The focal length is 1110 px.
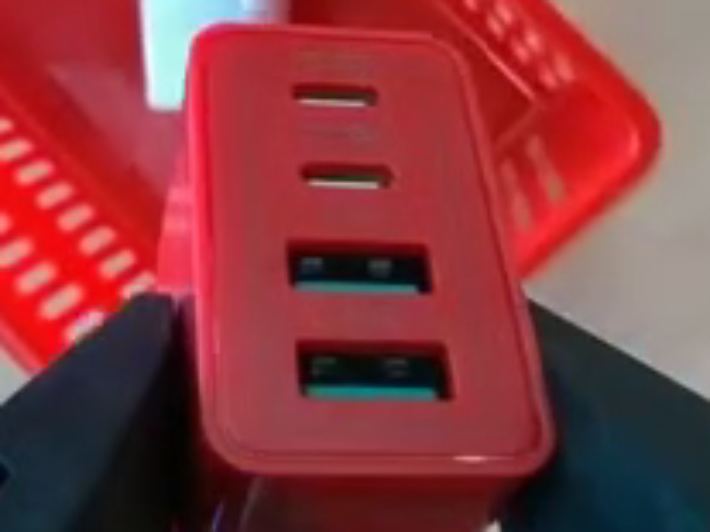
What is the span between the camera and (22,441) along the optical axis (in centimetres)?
7.4

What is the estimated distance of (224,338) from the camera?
0.279 ft

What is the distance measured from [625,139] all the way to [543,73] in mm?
33

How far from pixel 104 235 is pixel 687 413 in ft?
0.610

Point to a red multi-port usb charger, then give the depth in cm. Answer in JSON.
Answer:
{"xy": [341, 286], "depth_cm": 8.9}

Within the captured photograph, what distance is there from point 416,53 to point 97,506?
2.12 inches

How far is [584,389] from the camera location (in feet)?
0.284

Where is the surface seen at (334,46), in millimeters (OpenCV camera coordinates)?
(-2, -20, 102)

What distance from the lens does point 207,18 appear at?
0.211 metres

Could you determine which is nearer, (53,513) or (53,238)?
(53,513)

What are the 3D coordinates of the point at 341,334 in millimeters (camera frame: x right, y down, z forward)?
(-1, 5, 87)

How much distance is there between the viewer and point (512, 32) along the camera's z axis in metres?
0.204

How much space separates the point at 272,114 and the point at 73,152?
0.170 meters

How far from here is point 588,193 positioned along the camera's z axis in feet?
0.600

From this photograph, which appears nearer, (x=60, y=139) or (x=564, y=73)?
(x=564, y=73)

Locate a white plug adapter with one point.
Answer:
(214, 8)

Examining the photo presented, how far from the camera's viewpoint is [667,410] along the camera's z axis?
0.275ft

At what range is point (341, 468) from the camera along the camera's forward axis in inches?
3.23

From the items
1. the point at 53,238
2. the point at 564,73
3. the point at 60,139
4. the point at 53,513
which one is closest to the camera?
the point at 53,513
